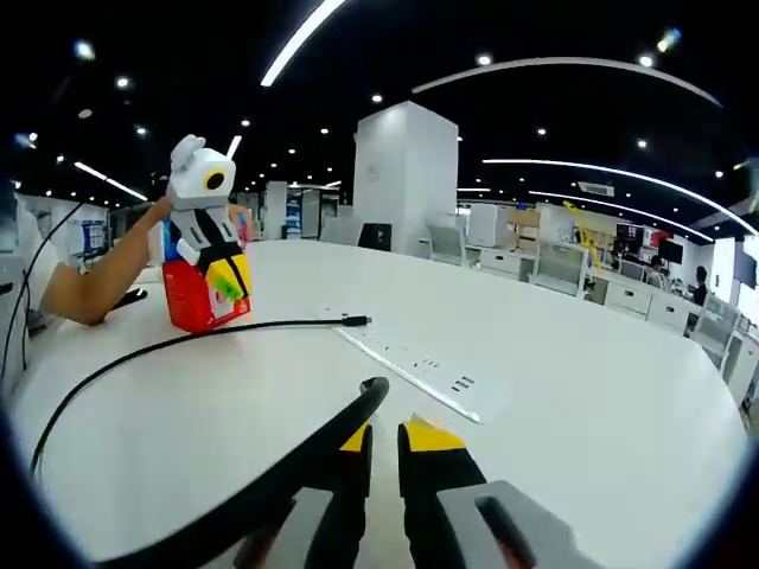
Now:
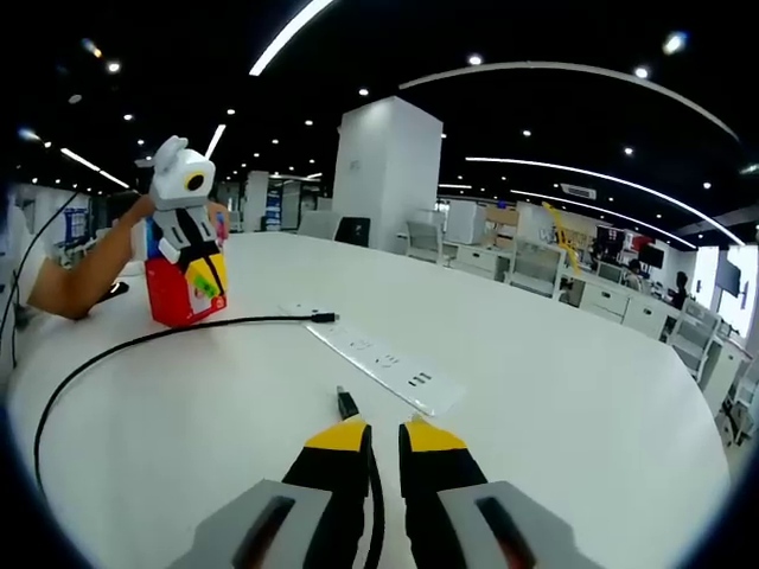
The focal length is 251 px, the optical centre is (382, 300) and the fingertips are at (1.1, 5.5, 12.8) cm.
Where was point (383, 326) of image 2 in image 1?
[417, 329]
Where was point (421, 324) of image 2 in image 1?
[455, 326]
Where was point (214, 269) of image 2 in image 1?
[236, 270]
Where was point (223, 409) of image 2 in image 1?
[246, 419]
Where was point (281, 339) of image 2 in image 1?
[310, 343]
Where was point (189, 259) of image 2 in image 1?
[209, 260]
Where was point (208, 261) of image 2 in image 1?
[230, 262]
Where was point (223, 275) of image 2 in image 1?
[246, 277]
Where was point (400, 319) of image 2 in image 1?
[433, 321]
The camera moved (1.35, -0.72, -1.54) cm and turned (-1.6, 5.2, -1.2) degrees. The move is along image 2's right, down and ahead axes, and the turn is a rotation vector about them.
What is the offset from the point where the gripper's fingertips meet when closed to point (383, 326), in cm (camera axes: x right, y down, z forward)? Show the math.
Match in image 1: (417, 329)
Lens distortion: small
With the camera's turn undone = (417, 329) rotated by (1.6, -5.2, 1.2) degrees = (393, 322)
Disparity in x = 393 − 383 = 10 px
Pixels from centre = 393 − 382 = 11 px
Depth = (focal length × move right − pixels from centre × move ahead) ÷ disparity = (251 × 1.35 − 11 × (-1.54)) ÷ 10 = (338.85 − (-16.94)) ÷ 10 = 355.79 ÷ 10 = 35.6 cm
Right of the camera = (x − centre x) × depth ÷ focal length = (383 − 382) × 35.6 ÷ 251 = 0.1 cm
Down from the camera = (y − centre y) × depth ÷ focal length = (326 − 300) × 35.6 ÷ 251 = 3.7 cm
Offset = (right, down, depth) − fingertips = (0.1, 3.7, 35.6) − (1.1, 5.5, 12.8) = (-1.0, -1.8, 22.8) cm
Would the fingertips close on that exact spot? no
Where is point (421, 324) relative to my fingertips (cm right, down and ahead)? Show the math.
Match in image 1: (455, 326)
Lens distortion: small
With the camera's turn undone = (455, 326) rotated by (1.6, -5.2, 1.2) degrees = (430, 320)
Disparity in x = 430 − 421 = 9 px, too small to triangulate
Estimated depth ≈ 37.0 cm
Right of the camera ≈ 5.9 cm
Down from the camera ≈ 3.6 cm
Offset = (right, down, depth) − fingertips = (5.9, 3.6, 37.0) − (1.1, 5.5, 12.8) = (4.8, -1.9, 24.2) cm
Would the fingertips close on that exact spot? no
